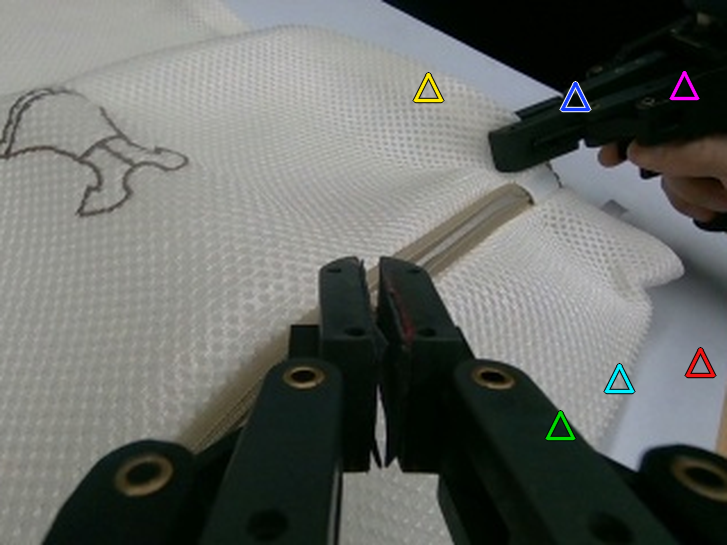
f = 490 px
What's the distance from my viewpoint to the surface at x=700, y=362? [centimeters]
28.4

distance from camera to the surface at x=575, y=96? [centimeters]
24.9

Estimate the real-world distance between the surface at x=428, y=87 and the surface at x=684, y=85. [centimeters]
11.3

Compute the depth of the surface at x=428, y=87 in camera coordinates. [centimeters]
26.5

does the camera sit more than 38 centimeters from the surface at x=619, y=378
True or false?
False.

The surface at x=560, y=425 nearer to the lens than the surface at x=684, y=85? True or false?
True.

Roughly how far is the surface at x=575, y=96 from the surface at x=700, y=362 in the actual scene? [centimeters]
16.1

